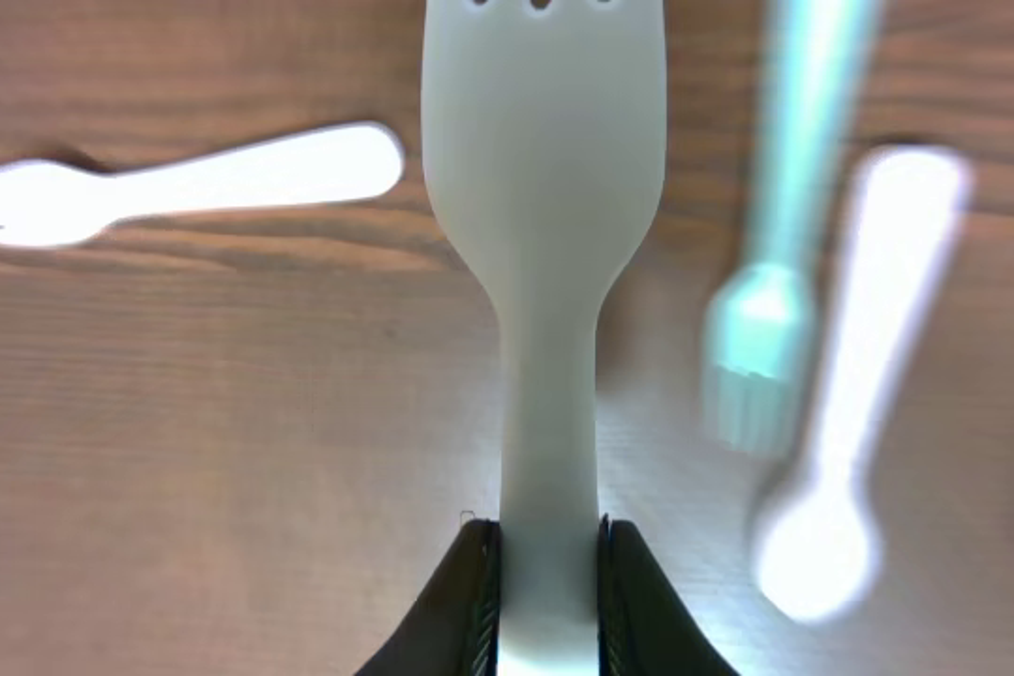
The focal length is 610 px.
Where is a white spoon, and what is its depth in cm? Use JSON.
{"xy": [819, 551], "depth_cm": 20.8}
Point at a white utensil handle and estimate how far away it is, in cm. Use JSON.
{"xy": [915, 179], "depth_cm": 18.4}
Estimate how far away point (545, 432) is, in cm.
9.0
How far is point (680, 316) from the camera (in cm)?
20.3
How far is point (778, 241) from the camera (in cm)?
19.1
